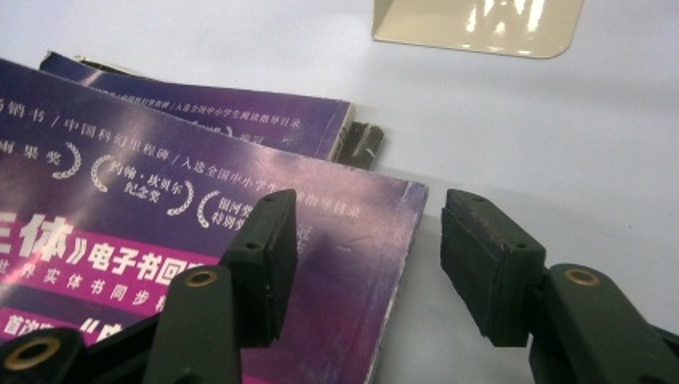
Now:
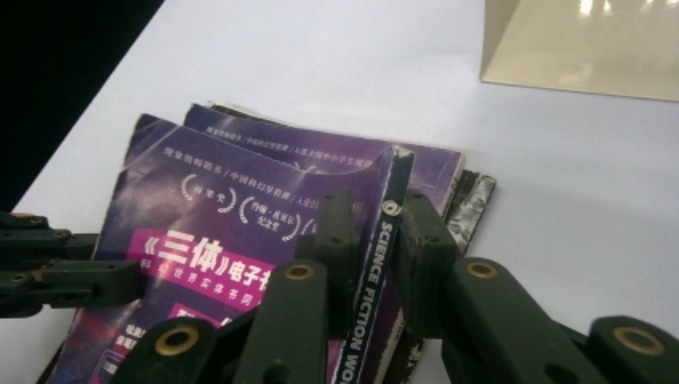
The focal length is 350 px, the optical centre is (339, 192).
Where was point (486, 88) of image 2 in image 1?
[378, 46]
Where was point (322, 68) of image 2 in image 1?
[214, 26]
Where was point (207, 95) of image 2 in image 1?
[77, 51]
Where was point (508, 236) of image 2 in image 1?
hidden
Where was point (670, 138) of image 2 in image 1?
[533, 90]
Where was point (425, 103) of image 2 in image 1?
[319, 60]
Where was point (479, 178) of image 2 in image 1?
[368, 128]
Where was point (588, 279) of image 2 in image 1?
hidden
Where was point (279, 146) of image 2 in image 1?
[159, 103]
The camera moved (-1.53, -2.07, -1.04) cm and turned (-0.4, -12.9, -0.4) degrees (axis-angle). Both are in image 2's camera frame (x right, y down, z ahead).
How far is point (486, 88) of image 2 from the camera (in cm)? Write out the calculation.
Match in image 1: (378, 46)
Lens distortion: small
With the camera's turn undone = (378, 46) rotated by (0.4, 12.9, 0.4) degrees = (463, 36)
Disparity in y = 36 - 88 = -52 px
Pixels from centre = 36 - 192 = -156 px
Depth = (focal length × move down - pixels from centre × move ahead) / disparity = (350 × (-2.07) - (-156) × (-1.04)) / (-52) = (-724.5 - 162.24) / (-52) = -886.74 / (-52) = 17.1 cm
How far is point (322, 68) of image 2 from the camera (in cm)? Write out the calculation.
Match in image 1: (214, 26)
Lens distortion: small
With the camera's turn undone = (214, 26) rotated by (0.4, 12.9, 0.4) degrees = (298, 31)
Disparity in y = 31 - 68 = -37 px
Pixels from centre = 31 - 192 = -161 px
Depth = (focal length × move down - pixels from centre × move ahead) / disparity = (350 × (-2.07) - (-161) × (-1.04)) / (-37) = (-724.5 - 167.44) / (-37) = -891.94 / (-37) = 24.1 cm
